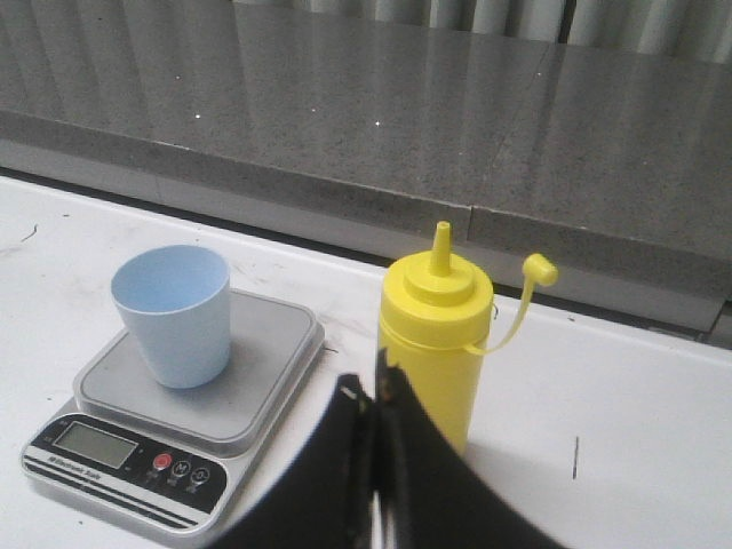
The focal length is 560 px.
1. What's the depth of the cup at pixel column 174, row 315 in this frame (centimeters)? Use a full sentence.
From the viewpoint of this photo, the cup at pixel column 174, row 315 is 34.3 cm away.
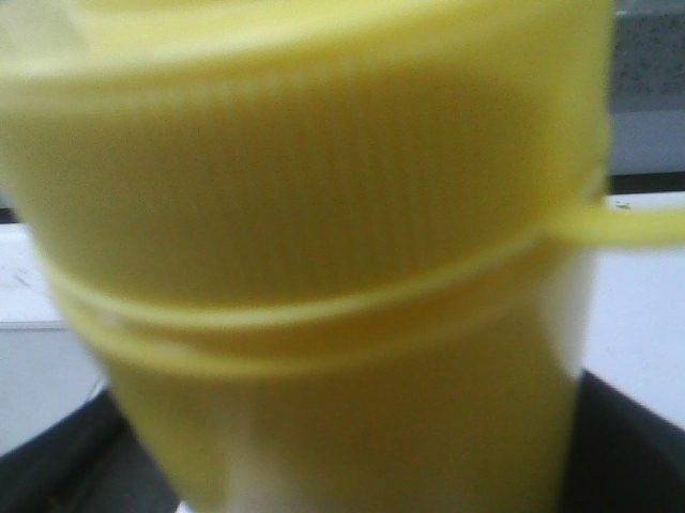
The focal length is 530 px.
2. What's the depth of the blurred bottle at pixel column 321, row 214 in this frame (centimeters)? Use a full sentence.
From the viewpoint of this photo, the blurred bottle at pixel column 321, row 214 is 19.6 cm away.
